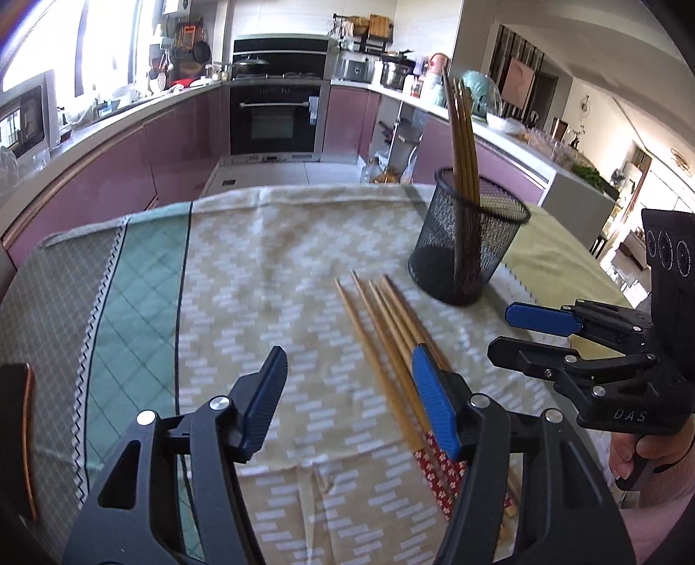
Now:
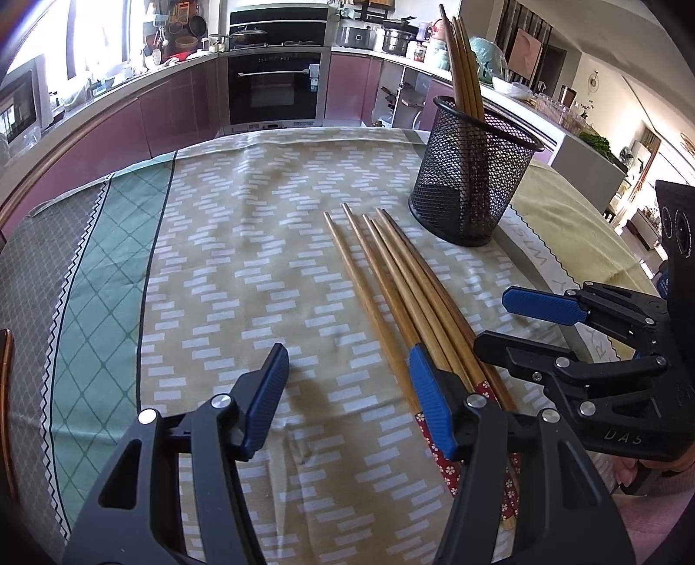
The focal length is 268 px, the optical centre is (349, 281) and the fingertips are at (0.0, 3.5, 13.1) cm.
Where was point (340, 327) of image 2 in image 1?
[353, 384]
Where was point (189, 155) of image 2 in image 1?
[204, 209]
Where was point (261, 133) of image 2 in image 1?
[272, 190]
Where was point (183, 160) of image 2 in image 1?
[199, 214]
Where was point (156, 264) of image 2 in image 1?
[184, 322]
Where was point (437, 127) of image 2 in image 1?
[435, 200]
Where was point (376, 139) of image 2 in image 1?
[378, 197]
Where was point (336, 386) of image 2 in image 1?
[351, 432]
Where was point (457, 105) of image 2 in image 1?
[455, 179]
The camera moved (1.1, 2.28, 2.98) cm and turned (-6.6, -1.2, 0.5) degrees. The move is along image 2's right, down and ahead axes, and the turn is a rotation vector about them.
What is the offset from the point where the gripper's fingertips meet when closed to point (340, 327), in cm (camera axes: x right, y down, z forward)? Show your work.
Match in image 1: (353, 384)
Lens distortion: too large to triangulate
Depth ≈ 13.9 cm
Right of the camera = (x − centre x) × depth ÷ focal length = (340 − 349) × 13.9 ÷ 268 = -0.5 cm
Down from the camera = (y − centre y) × depth ÷ focal length = (327 − 281) × 13.9 ÷ 268 = 2.4 cm
Offset = (right, down, depth) − fingertips = (-0.5, 2.4, 13.9) − (0.0, 3.5, 13.1) = (-0.5, -1.1, 0.8) cm
If I closed now, would that point be between the fingertips? maybe
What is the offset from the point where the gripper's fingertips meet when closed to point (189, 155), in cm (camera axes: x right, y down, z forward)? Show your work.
Match in image 1: (204, 209)
Lens distortion: too large to triangulate
Depth ≈ 21.4 cm
Right of the camera ≈ -16.3 cm
Down from the camera ≈ -12.8 cm
Offset = (right, down, depth) − fingertips = (-16.3, -12.8, 21.4) − (0.0, 3.5, 13.1) = (-16.3, -16.3, 8.3) cm
If I closed now, would that point be between the fingertips? no
